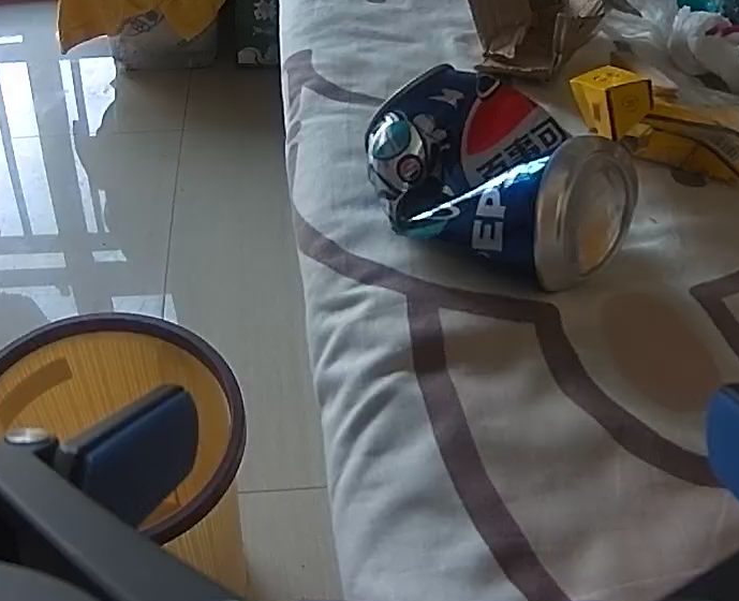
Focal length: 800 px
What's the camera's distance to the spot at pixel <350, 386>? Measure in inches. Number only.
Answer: 10.9
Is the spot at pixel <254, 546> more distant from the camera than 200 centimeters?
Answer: no
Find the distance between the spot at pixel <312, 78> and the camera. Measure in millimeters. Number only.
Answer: 426
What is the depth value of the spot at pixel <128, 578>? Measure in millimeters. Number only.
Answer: 67
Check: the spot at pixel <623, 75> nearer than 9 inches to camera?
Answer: no
